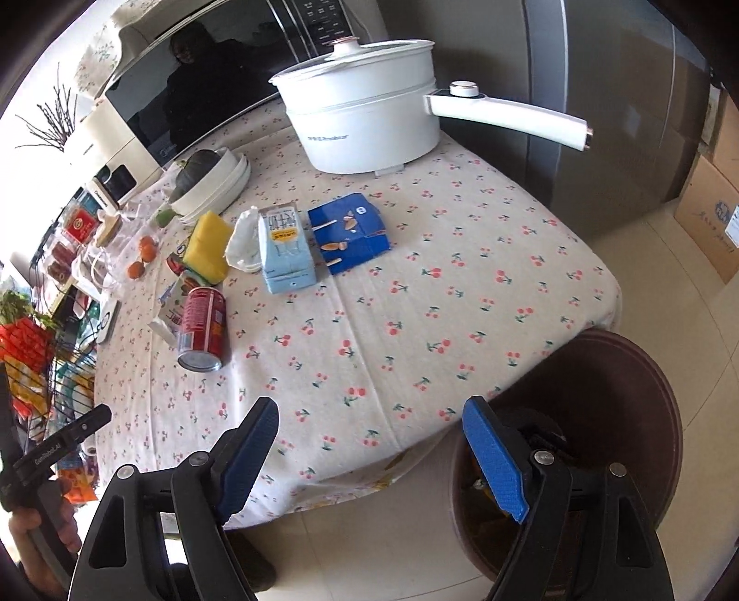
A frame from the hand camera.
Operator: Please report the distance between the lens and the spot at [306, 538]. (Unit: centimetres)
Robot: around 44.1 cm
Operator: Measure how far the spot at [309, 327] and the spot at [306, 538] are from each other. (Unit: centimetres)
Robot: around 46.6 cm
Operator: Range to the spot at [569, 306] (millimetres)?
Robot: around 204 mm
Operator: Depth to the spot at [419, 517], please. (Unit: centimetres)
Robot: around 41.6 cm
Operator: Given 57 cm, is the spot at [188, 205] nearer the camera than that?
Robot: yes
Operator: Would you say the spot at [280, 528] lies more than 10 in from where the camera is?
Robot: yes
